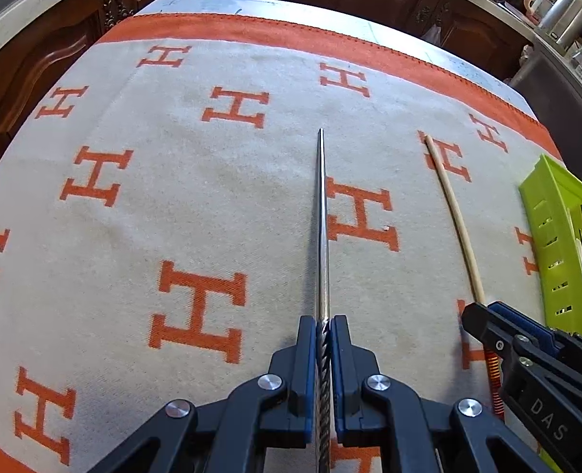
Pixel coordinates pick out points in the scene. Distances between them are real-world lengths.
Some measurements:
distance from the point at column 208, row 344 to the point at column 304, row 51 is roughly 0.279m
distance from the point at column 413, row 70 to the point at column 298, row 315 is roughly 0.314m
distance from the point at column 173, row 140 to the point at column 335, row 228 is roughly 0.122m
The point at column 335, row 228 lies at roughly 0.171m from the camera.
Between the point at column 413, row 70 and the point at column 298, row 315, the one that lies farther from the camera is the point at column 413, row 70.
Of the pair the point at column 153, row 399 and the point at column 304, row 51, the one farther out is the point at column 304, row 51.
